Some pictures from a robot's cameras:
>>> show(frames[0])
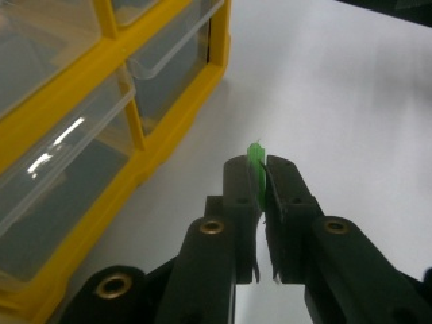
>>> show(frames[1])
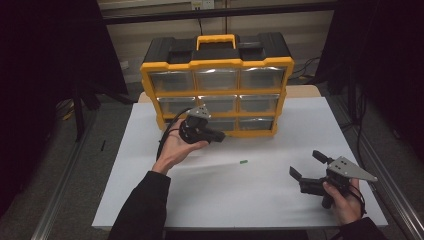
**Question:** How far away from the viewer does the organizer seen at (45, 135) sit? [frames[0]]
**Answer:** 5.1 inches

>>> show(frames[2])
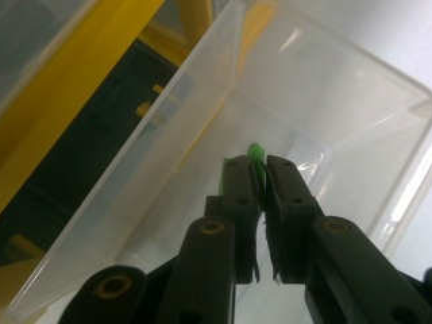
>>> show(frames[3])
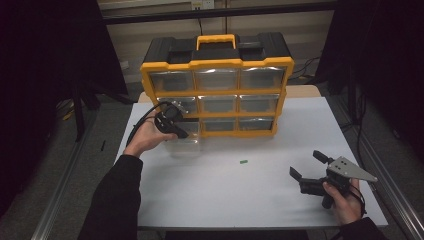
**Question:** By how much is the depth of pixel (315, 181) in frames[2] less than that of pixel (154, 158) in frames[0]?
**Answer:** 1.8 inches

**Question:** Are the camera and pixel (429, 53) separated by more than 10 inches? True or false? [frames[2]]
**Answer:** false

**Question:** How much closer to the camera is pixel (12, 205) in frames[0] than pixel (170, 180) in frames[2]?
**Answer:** 2.4 inches

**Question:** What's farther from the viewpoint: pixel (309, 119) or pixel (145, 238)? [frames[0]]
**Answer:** pixel (309, 119)

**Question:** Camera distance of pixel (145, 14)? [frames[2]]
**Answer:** 3.1 inches

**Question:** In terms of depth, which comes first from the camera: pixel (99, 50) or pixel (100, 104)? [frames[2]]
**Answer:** pixel (99, 50)

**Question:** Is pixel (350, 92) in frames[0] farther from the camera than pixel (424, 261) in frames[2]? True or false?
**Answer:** true

